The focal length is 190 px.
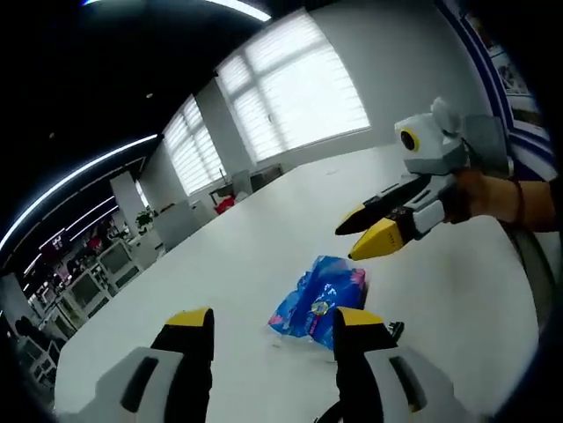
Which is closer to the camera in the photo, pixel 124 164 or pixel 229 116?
pixel 229 116

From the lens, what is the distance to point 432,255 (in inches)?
8.44

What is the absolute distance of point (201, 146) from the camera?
10.480 feet

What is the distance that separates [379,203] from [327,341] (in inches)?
6.41

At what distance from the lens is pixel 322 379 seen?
5.58 inches

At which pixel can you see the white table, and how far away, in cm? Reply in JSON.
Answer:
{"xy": [255, 238], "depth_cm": 55.6}

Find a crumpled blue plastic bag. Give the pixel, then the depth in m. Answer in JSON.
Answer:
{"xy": [318, 298], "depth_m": 0.205}

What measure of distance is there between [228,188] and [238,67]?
1842 millimetres

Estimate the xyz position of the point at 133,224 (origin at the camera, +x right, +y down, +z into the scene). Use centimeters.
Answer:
(-428.6, 0.5, 435.1)

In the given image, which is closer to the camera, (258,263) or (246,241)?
(258,263)

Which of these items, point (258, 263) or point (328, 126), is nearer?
point (258, 263)

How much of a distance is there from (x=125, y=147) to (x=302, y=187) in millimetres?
4186

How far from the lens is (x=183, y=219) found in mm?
1991

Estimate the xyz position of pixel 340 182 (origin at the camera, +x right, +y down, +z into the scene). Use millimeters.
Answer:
(264, -171, 729)

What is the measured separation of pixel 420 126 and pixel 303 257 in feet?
1.02

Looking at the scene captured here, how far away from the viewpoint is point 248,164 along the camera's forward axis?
273.3 centimetres

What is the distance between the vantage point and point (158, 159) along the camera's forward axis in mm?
4317

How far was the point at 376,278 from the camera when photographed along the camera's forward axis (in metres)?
0.24

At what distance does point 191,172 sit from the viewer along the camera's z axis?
3815mm
